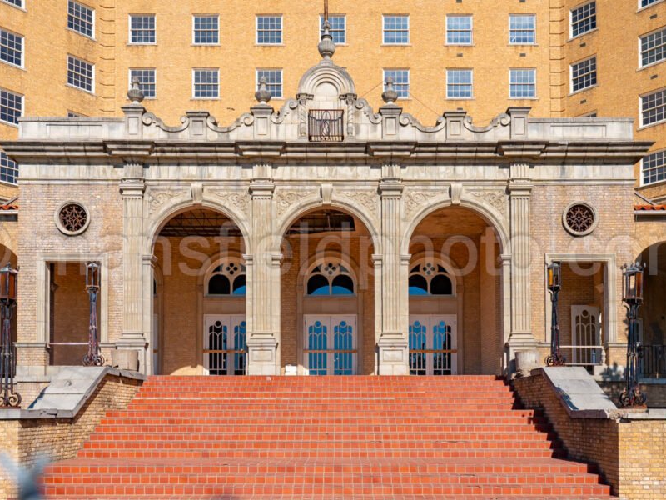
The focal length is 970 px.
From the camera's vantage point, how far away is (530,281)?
26650mm

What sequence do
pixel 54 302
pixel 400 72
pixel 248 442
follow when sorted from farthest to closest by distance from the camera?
1. pixel 400 72
2. pixel 54 302
3. pixel 248 442

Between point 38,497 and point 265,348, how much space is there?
20.5 m

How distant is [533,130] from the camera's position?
27010 mm

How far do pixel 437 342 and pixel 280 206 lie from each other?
830cm

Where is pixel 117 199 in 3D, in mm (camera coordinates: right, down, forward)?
(-5938, -1390, 26881)

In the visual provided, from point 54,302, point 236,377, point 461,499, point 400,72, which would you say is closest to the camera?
point 461,499

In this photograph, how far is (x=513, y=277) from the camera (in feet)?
87.3

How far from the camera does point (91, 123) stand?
2700 centimetres

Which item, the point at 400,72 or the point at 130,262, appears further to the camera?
the point at 400,72

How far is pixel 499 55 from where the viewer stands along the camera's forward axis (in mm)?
38511

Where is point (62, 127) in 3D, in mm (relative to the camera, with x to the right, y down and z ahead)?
(-7493, -3406, 27018)

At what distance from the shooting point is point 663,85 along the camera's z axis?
35.2 m

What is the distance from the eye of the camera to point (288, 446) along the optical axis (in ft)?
64.5

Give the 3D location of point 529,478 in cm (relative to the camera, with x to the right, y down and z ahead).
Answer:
(351, 408, 1740)

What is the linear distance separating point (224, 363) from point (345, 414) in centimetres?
1103

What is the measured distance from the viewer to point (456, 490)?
17.0 m

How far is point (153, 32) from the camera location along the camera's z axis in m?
38.8

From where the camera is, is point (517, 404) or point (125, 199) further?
point (125, 199)

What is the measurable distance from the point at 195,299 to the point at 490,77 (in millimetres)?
15181

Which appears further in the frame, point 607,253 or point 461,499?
point 607,253

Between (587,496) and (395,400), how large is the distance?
6.13 m

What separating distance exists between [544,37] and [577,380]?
71.5 ft
